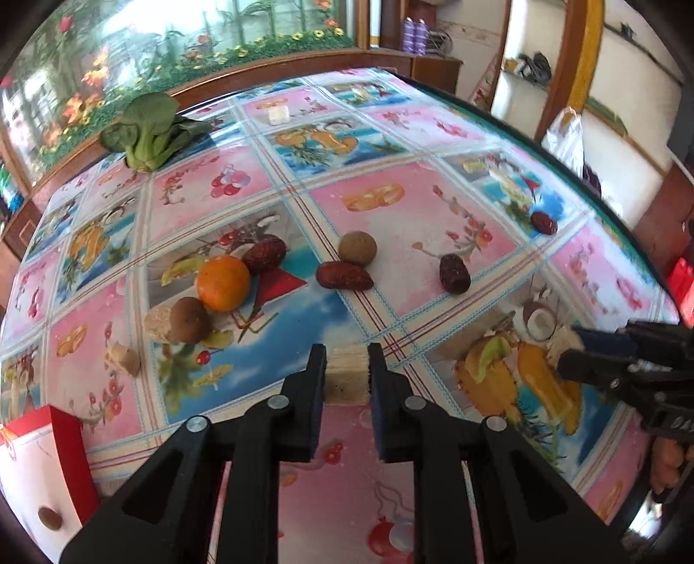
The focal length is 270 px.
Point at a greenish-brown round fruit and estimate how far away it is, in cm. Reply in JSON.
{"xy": [357, 248], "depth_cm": 15.2}
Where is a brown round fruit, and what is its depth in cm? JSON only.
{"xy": [190, 319], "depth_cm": 12.6}
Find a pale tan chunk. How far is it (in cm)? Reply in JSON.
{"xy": [346, 376], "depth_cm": 10.8}
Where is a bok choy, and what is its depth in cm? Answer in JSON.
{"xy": [150, 130], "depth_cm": 21.7}
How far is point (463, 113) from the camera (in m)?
0.34
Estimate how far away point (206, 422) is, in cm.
6.4
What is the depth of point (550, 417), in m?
0.10
